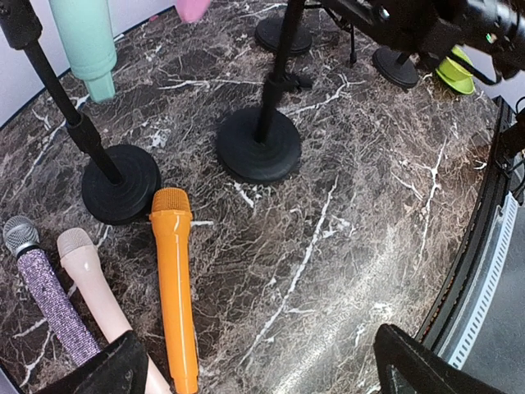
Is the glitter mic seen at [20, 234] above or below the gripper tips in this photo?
In the photo, the glitter mic seen at [20, 234] is above the gripper tips.

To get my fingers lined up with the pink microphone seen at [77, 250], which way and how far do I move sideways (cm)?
For the pink microphone seen at [77, 250]: 19.9cm to the left.

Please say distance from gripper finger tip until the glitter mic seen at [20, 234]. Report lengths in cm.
It's 33.1cm.

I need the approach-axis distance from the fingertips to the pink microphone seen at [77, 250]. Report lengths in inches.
Approx. 6.0in.

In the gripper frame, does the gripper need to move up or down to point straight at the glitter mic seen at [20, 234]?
In the gripper's own frame, the vertical direction toward the glitter mic seen at [20, 234] is down.

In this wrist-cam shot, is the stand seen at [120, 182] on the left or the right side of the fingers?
From what I can see, left.

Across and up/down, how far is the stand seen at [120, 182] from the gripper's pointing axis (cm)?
The in-plane displacement from the gripper axis to the stand seen at [120, 182] amounts to 17.1cm to the left and 2.6cm down.

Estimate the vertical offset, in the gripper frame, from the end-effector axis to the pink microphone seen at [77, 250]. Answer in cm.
The gripper's vertical error to the pink microphone seen at [77, 250], expressed in its own frame, is 7.2cm down.

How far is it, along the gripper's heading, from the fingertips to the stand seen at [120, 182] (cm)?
23.9cm from the fingertips.

